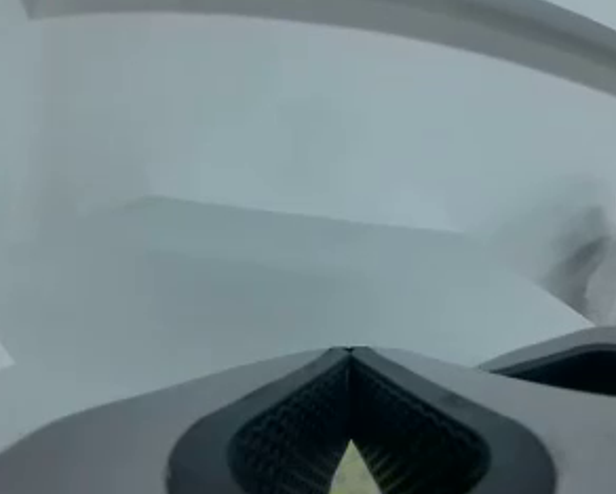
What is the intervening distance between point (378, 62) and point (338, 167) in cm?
33.5

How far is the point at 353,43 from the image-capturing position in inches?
31.03

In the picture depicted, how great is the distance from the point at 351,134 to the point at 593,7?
860 millimetres

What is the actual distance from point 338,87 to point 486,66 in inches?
18.48

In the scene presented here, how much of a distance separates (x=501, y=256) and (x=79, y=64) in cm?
157.2

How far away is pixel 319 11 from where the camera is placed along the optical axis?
764 mm

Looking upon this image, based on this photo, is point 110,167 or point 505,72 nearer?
point 505,72

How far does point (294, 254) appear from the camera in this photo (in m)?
0.653

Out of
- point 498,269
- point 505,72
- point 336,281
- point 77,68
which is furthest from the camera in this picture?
point 77,68

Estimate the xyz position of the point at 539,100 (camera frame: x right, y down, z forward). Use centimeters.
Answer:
(74.1, -45.5, 79.2)

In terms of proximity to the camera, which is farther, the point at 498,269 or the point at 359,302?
the point at 498,269

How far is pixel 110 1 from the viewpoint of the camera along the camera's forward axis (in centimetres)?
77.8

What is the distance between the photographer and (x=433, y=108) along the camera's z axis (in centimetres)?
83.3

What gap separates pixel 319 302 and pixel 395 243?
37.2 cm

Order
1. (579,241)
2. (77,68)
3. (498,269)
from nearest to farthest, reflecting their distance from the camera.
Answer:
(498,269) < (77,68) < (579,241)

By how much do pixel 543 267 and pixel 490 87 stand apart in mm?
671

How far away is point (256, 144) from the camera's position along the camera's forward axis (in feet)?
2.955

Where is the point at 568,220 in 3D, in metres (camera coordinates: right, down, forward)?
(0.922, -0.065, 0.916)

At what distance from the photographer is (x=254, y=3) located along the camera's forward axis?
2.515 feet

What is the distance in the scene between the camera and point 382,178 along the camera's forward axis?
910mm

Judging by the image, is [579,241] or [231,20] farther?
[579,241]

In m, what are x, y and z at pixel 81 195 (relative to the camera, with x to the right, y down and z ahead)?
(-0.786, -0.153, 0.989)

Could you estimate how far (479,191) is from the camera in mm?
904
